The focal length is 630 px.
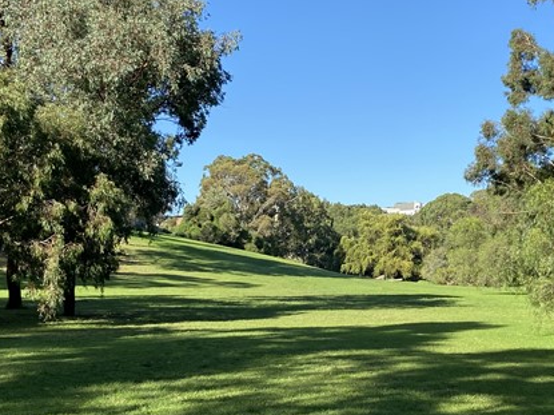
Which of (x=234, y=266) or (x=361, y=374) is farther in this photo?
(x=234, y=266)

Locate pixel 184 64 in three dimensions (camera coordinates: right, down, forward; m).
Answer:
(-3.23, -5.05, 22.84)

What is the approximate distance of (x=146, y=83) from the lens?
23539mm

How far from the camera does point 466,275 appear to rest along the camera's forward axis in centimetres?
6371

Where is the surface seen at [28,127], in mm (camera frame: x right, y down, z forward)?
(-6764, -2175, 17938)

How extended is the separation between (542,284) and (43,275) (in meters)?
14.4

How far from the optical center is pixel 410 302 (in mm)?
33884

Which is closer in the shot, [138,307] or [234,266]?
[138,307]

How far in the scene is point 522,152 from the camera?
34359 millimetres

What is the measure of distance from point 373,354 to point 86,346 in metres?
6.23

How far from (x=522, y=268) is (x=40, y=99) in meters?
17.3

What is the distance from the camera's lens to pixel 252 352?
13173mm

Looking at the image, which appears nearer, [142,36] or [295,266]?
[142,36]

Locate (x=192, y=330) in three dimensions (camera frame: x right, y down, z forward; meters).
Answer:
(-2.38, 3.51, 18.05)

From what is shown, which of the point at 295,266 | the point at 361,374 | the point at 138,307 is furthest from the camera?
the point at 295,266

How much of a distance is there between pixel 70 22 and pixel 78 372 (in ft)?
51.1

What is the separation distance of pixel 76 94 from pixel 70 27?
7.60ft

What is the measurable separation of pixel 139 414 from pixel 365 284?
48.5 meters

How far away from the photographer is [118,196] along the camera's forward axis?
64.7 ft

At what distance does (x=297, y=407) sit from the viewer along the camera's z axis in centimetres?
800

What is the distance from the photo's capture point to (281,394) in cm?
883

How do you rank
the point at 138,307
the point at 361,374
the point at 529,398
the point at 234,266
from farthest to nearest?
the point at 234,266
the point at 138,307
the point at 361,374
the point at 529,398

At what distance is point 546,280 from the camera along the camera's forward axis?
692 inches
